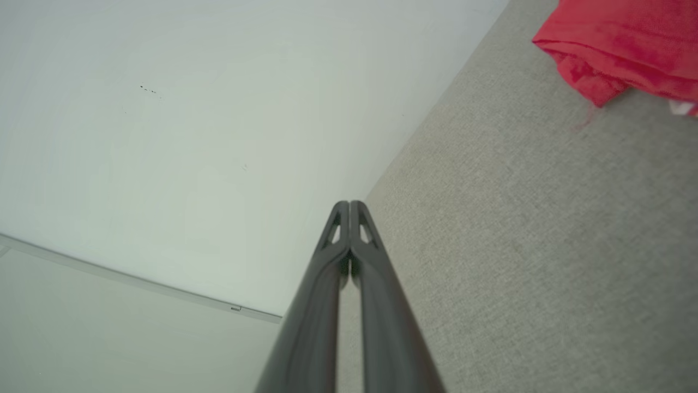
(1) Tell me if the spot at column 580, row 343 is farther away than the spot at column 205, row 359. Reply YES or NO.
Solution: NO
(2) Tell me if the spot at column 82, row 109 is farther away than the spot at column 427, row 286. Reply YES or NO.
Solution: YES
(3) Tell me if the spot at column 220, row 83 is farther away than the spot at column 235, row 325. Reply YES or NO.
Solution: NO
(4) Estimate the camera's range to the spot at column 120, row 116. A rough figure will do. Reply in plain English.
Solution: Maybe 64 centimetres.
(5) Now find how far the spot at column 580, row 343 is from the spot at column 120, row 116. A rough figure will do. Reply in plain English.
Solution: About 89 centimetres.
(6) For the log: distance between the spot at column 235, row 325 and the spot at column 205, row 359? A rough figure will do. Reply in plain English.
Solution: Approximately 16 centimetres.
